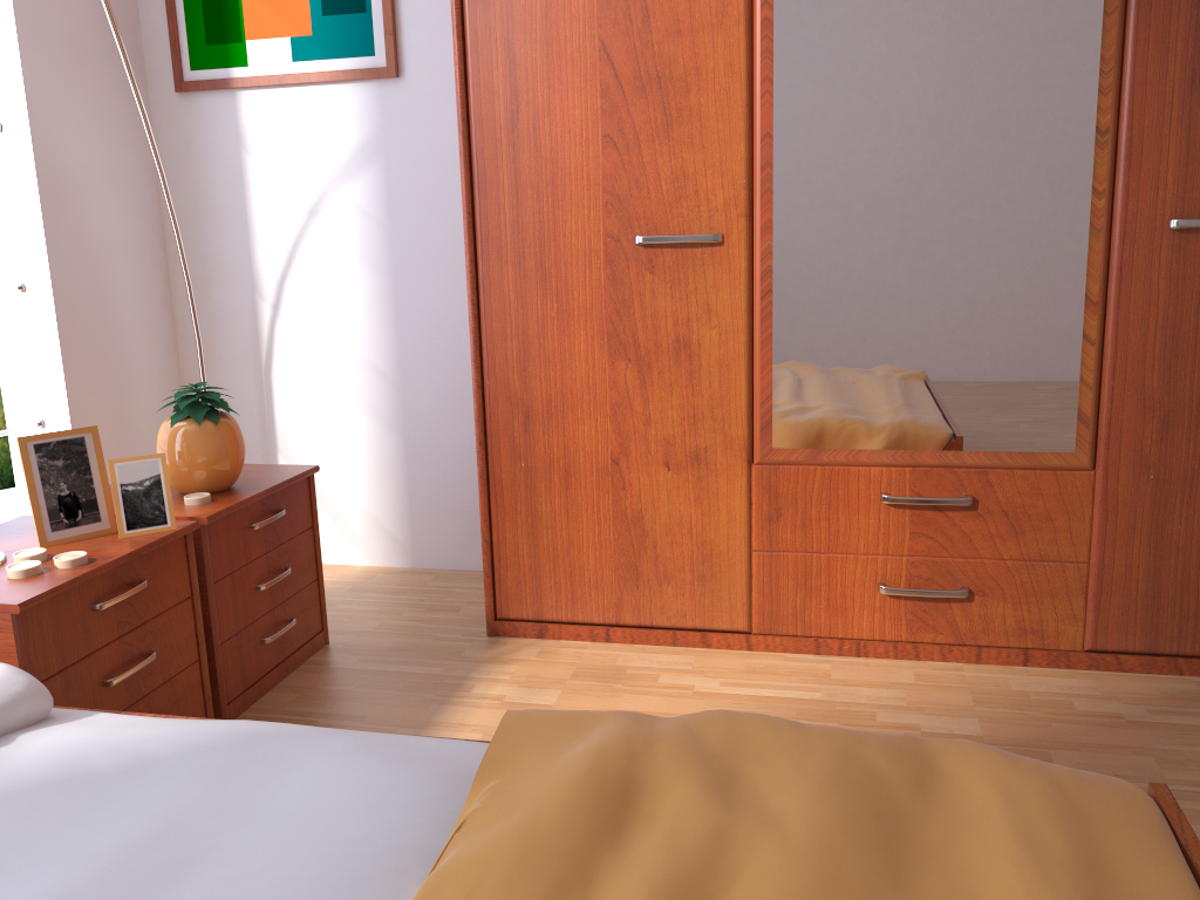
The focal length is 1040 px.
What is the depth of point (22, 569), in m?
1.620
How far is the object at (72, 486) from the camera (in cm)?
180.1
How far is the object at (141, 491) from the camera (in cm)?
182.9
